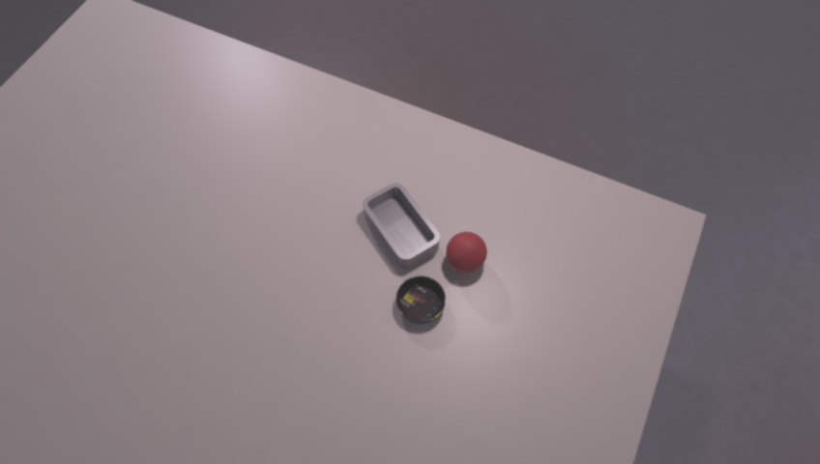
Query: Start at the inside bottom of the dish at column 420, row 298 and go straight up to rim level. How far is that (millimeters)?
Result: 21
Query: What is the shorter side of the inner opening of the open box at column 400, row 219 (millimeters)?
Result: 63
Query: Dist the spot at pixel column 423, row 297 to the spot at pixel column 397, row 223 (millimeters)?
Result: 139
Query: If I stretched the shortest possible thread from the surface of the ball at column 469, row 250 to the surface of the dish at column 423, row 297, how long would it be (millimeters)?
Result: 35
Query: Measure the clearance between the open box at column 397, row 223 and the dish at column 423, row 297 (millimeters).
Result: 25
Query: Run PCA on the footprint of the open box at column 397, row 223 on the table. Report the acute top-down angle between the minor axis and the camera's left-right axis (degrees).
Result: 33
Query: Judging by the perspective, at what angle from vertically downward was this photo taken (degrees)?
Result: 28
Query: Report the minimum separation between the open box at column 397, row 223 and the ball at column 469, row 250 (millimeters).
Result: 15
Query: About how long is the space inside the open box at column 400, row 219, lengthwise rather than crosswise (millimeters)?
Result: 120
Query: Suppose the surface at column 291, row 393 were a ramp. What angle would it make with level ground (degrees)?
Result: 0
